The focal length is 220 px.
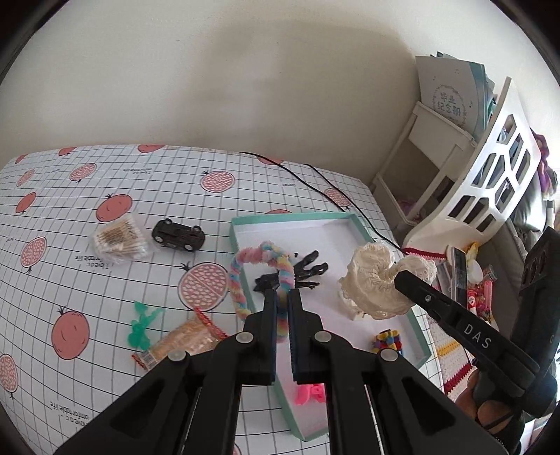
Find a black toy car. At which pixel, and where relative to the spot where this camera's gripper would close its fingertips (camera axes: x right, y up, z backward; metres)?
(178, 234), offset (-0.131, 0.043, -0.128)

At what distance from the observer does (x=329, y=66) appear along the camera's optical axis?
1.217 ft

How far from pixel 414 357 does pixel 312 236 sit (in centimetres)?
27.0

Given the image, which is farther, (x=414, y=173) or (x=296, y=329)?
(x=414, y=173)

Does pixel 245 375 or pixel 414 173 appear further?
pixel 414 173

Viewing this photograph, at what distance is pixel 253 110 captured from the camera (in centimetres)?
45.7

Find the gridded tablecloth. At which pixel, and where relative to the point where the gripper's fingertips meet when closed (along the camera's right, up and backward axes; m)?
(105,280), offset (-0.225, -0.016, -0.078)

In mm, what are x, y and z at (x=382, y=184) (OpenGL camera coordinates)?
(309, 172, -582)

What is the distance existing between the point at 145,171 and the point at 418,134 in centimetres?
65.8

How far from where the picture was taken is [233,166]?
1.408ft

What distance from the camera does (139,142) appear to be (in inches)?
18.00

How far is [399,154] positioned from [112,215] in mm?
720

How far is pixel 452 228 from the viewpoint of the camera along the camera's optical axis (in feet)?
1.33

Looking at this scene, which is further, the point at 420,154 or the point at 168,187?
the point at 420,154

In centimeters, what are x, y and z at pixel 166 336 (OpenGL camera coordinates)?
(-11.4, -9.6, -18.1)

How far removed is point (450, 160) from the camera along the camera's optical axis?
0.34 meters

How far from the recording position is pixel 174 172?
37.0 centimetres

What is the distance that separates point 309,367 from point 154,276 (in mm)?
240

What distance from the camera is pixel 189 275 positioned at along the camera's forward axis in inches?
10.03

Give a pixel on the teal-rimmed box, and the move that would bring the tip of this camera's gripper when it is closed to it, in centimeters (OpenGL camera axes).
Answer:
[417, 332], offset (21.4, -10.7, -13.1)
